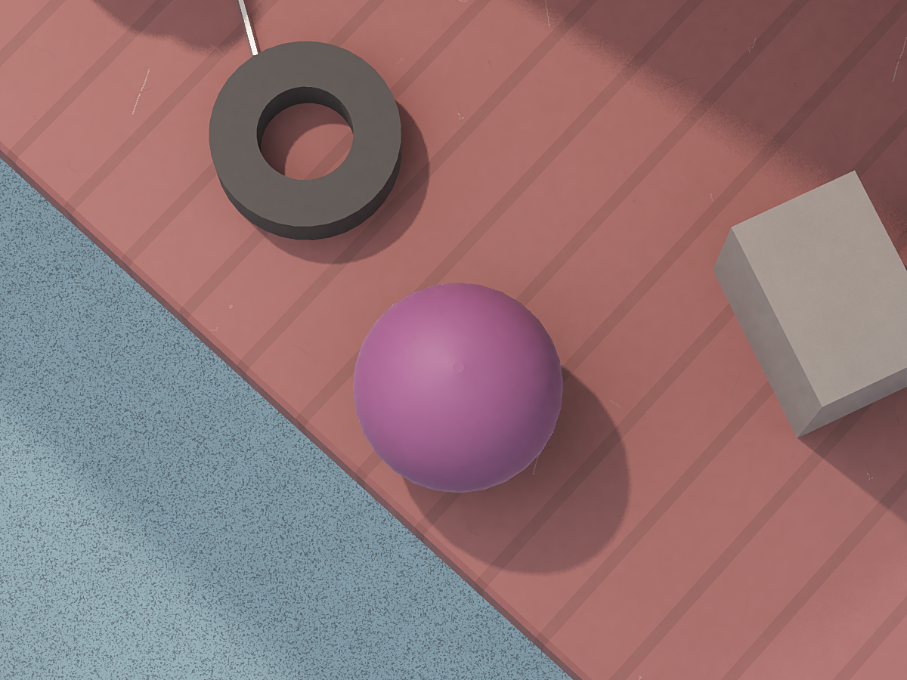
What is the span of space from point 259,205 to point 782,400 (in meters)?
0.18

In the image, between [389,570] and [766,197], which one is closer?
[766,197]

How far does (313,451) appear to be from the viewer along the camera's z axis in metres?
1.74

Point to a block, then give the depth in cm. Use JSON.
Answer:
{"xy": [820, 301], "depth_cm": 80.8}

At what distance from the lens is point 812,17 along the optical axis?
0.89m

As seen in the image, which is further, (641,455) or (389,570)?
(389,570)

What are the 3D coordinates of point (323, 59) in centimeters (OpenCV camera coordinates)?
(-4.3, -9.3, 86.5)

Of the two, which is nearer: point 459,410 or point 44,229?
point 459,410

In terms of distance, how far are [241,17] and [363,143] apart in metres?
0.07

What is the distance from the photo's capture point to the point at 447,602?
171.9 cm

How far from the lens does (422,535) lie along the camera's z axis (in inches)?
33.74

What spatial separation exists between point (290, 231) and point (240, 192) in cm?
2.1

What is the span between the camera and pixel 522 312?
0.82 m

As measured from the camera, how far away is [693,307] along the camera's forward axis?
2.848 feet

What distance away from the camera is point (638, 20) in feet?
2.91

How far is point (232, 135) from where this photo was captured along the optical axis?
860mm

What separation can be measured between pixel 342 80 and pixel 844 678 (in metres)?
0.26

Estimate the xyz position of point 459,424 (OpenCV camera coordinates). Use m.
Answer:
(0.002, 0.026, 0.797)
